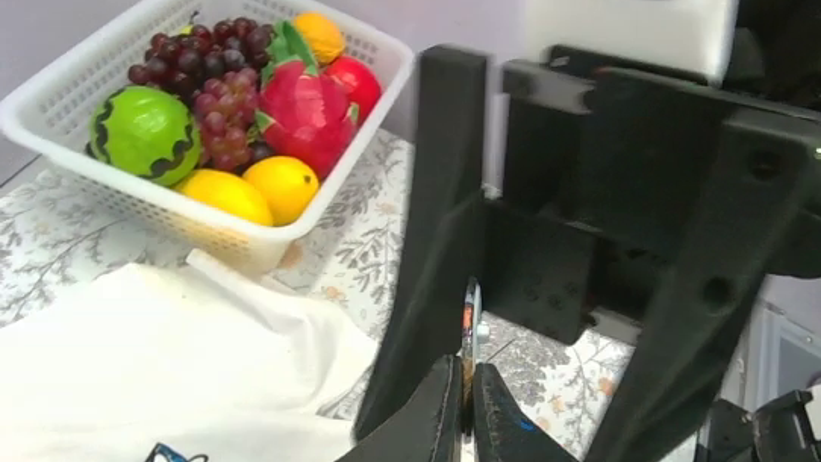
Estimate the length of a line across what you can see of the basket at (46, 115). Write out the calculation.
Actual size ~ 26.9 cm
Edges: (101, 30), (344, 180)
Size in pixels = sqrt((344 - 101)**2 + (180 - 30)**2) = 286 px
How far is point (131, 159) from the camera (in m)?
0.464
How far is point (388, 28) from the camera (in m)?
0.703
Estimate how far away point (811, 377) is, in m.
0.737
